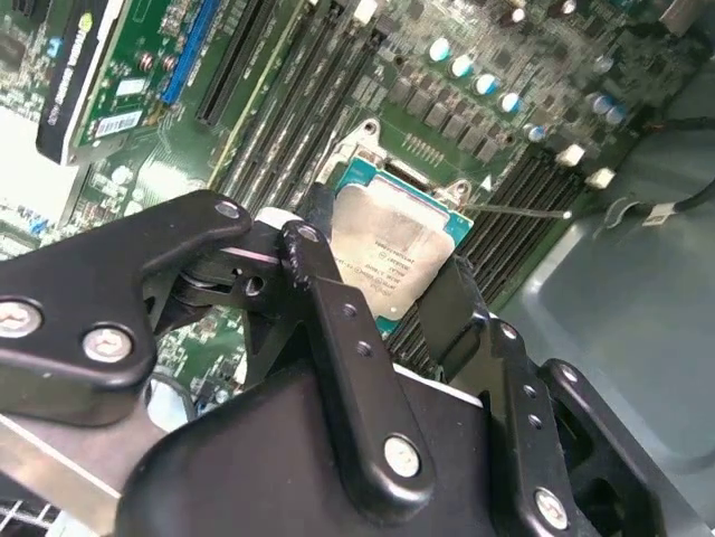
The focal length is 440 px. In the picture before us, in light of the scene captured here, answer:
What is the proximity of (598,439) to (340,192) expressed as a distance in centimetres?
9.3

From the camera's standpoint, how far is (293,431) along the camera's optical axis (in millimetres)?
65

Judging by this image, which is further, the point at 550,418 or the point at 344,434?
the point at 550,418

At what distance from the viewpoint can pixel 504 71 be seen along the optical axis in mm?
207

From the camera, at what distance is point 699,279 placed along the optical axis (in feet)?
0.541

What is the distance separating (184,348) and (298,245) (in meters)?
0.188

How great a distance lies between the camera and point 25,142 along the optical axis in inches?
8.01

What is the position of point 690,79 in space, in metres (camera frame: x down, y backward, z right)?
(-0.090, -0.212, 0.163)

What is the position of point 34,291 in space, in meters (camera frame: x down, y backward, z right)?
(0.003, -0.061, -0.045)

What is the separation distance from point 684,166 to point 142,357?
22.5cm

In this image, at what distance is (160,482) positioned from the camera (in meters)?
0.051

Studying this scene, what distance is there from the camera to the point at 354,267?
14.6 centimetres

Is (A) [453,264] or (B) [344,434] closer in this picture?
(B) [344,434]

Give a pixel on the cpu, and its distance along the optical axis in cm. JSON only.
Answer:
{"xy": [396, 241], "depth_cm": 14.3}

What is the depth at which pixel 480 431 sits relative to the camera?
0.086 metres

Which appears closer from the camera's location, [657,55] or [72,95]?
[72,95]

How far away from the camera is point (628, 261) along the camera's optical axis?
19.9cm

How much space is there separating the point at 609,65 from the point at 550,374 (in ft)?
0.563
